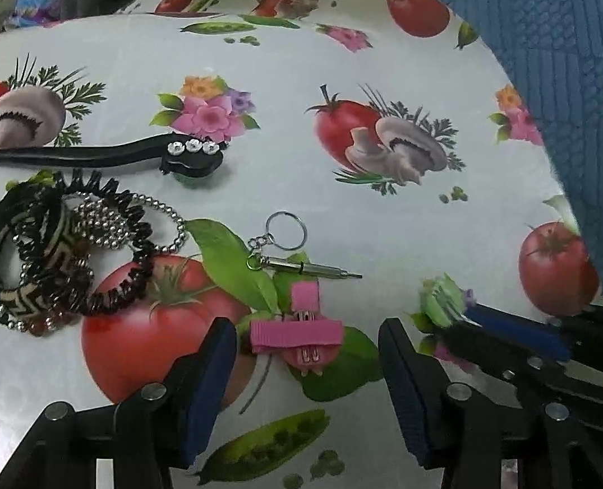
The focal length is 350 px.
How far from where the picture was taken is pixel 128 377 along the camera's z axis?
10.5cm

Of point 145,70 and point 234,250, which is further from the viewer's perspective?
point 145,70

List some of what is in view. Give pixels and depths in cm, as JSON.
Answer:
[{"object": "pink hair clip", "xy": [298, 335], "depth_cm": 12.2}]

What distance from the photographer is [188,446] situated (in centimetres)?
6.4

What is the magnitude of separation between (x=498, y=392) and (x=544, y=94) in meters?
0.22

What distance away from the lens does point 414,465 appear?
0.12 m

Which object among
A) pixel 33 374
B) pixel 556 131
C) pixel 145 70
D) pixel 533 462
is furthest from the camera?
pixel 556 131

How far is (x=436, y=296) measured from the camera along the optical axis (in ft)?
0.52

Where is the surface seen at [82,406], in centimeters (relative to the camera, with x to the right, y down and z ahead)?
(-7.7, 5.7, 9.4)

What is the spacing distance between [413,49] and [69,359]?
323mm

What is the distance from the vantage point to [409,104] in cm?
24.2

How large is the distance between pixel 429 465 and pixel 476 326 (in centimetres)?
9.4

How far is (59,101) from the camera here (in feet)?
0.46

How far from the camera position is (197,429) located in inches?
2.82

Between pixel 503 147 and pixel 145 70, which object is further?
pixel 503 147

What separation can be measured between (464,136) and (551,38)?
0.12 metres

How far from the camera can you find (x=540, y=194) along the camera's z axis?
0.666 feet

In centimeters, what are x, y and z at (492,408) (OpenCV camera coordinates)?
(4.5, 3.9, 6.6)
